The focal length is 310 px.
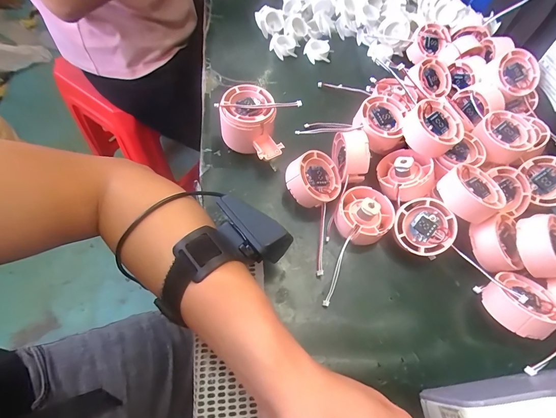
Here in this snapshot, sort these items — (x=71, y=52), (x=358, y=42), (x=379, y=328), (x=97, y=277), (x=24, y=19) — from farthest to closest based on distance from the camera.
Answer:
(x=24, y=19) → (x=97, y=277) → (x=71, y=52) → (x=358, y=42) → (x=379, y=328)

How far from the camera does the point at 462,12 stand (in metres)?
0.429

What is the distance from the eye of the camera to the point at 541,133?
0.340 meters

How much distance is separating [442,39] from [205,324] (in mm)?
466

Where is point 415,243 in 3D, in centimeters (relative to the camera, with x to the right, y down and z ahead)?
(13.1, 3.3, 29.1)

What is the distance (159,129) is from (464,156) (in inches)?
25.97

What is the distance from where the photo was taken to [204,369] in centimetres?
24.1

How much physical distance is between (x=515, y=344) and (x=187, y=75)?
0.716 metres

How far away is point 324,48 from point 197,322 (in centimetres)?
39.9

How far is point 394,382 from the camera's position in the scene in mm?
247

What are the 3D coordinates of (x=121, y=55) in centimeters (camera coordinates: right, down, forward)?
(-27.6, -27.0, 54.1)

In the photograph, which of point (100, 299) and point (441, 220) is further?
point (100, 299)

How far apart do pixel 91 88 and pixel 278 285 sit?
636 millimetres

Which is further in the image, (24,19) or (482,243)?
(24,19)

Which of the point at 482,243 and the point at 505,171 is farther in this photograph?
the point at 505,171

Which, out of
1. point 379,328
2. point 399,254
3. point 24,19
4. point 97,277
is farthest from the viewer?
point 24,19

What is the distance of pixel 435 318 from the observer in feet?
0.910

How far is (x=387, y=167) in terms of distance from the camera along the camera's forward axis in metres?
0.336

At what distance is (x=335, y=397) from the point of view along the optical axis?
17.5 cm

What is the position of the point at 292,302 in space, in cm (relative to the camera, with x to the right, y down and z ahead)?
(1.3, 8.5, 27.9)

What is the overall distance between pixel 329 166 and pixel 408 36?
0.891 ft

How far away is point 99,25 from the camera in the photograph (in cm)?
51.0

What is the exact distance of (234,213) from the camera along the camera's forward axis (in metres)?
0.261
